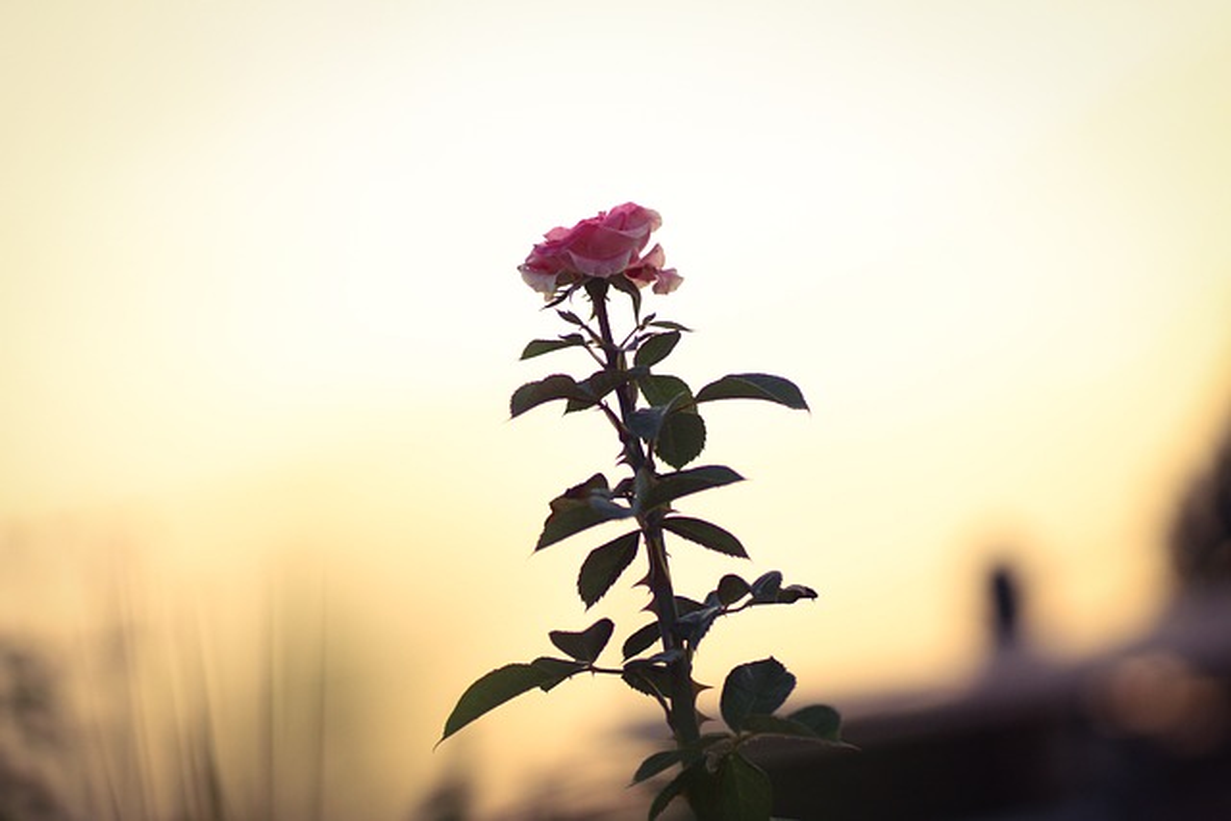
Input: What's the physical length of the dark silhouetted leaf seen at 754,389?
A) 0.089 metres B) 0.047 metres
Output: B
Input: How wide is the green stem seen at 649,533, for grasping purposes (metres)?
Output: 0.007 metres.
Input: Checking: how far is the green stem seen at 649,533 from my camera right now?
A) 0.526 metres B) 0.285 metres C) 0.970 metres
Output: C
